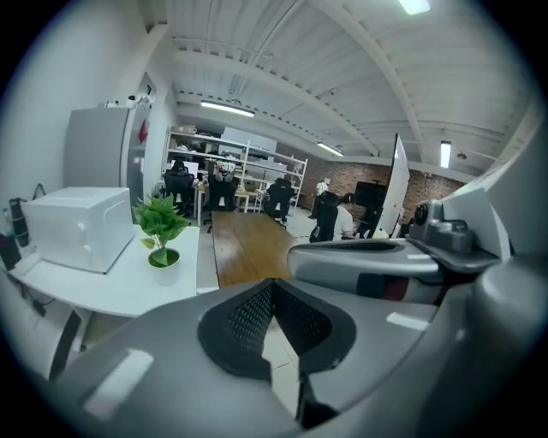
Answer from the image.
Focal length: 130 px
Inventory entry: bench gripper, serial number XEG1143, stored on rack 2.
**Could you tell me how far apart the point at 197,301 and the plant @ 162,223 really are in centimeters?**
Approximately 33.7 cm.

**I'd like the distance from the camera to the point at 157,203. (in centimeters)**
Approximately 27.3 cm.

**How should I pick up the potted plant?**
Hold the pot, keeping it upright

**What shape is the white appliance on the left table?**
Boxy, like a cube

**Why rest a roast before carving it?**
Resting helps the meat hold on to its juices when it's cut.

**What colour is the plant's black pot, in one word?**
White

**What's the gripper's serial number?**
XEG1143

